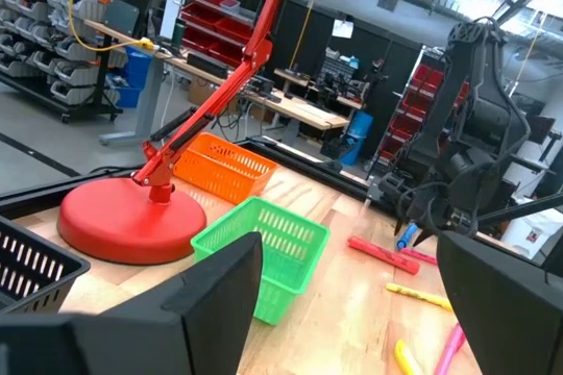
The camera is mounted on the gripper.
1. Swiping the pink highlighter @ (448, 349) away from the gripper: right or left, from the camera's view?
right
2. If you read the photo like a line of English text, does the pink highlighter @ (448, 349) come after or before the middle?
after
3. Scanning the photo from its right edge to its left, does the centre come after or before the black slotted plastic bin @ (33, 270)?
before
